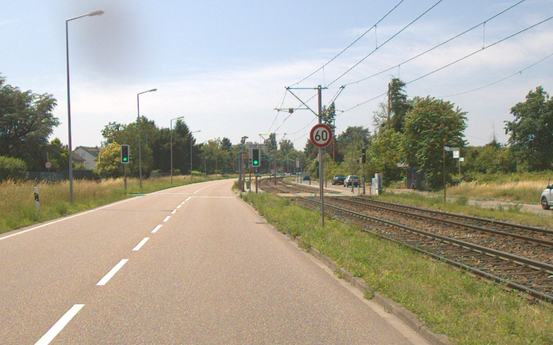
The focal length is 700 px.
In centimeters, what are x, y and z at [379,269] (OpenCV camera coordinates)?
(143, 129, 985)

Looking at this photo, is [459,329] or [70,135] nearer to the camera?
[459,329]

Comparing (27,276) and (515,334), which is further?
(27,276)

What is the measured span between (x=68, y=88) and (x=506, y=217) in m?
19.3

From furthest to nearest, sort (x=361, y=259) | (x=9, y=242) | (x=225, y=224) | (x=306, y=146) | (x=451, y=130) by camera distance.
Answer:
(x=451, y=130) → (x=225, y=224) → (x=306, y=146) → (x=9, y=242) → (x=361, y=259)

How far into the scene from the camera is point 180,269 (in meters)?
10.9

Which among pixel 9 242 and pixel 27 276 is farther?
pixel 9 242

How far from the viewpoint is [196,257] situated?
1265 cm

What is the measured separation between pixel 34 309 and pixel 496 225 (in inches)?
708

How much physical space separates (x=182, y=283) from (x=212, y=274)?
3.16 ft

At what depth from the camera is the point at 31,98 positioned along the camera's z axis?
7573 centimetres

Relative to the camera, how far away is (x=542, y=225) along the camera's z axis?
22655 mm

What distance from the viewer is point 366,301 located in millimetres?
8264

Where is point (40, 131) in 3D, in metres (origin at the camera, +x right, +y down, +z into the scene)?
(-23.78, -3.98, 69.30)

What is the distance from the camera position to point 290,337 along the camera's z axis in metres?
6.53

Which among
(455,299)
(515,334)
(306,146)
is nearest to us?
(515,334)

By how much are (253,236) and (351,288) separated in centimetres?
810

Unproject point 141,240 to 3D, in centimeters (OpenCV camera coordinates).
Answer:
(-305, 145, 1565)

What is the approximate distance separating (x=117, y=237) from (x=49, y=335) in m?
10.2

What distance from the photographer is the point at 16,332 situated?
641 centimetres

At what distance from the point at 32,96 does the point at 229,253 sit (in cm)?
6845

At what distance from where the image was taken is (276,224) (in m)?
20.9

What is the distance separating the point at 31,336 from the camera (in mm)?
6318
